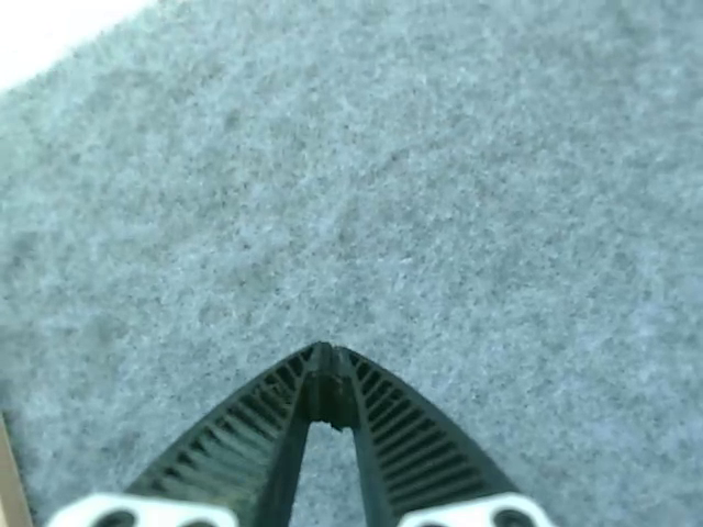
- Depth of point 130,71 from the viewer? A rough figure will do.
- The camera is 17cm from point 130,71.
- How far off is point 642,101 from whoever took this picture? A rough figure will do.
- 14cm, roughly.
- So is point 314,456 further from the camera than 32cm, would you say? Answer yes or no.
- no
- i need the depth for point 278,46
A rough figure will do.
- It's roughly 16cm from the lens.
